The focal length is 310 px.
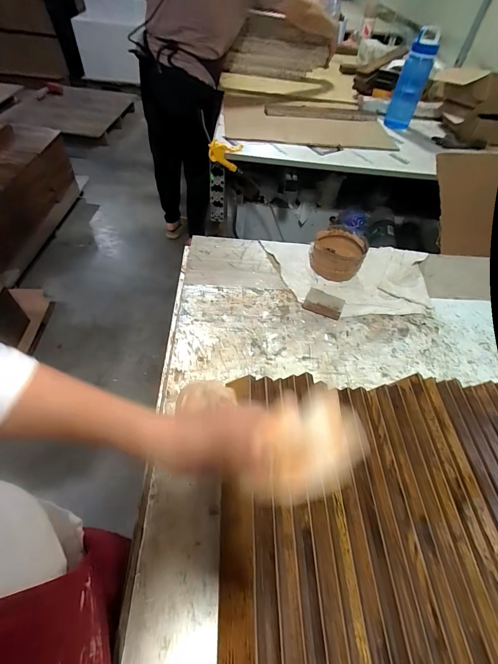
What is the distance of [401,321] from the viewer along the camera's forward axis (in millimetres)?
588

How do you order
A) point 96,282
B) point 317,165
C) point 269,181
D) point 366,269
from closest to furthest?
point 366,269, point 317,165, point 269,181, point 96,282

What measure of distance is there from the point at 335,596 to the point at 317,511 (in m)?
0.073

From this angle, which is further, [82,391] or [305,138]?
[305,138]

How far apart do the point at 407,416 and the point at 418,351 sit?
6.84 inches

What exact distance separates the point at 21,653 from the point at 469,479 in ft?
1.462

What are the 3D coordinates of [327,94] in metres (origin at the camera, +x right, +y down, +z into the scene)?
(0.350, -1.051, 1.422)

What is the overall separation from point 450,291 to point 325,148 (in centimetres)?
71.7

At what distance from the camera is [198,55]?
1.396 m

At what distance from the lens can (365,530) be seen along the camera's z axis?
32.7cm

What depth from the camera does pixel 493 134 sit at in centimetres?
115.8

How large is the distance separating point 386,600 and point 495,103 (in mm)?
1492

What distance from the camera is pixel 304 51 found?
155.2cm

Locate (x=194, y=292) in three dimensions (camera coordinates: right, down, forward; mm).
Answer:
(-102, -73, 588)

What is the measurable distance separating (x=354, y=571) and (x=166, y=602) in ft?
0.638

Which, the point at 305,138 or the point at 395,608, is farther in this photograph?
the point at 305,138

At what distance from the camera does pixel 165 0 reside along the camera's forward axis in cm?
114.0

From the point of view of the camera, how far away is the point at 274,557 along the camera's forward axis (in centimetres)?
30.9

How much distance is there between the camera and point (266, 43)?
148.9cm

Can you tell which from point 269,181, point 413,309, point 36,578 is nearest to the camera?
point 36,578

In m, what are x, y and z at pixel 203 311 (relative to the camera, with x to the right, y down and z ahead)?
(-0.083, -0.036, 0.562)

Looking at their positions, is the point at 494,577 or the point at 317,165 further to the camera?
the point at 317,165

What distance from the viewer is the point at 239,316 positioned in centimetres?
56.1
